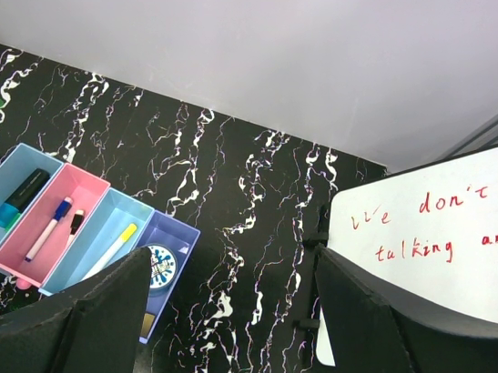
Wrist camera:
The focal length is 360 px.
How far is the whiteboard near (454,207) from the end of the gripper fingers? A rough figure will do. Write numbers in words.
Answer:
seventeen inches
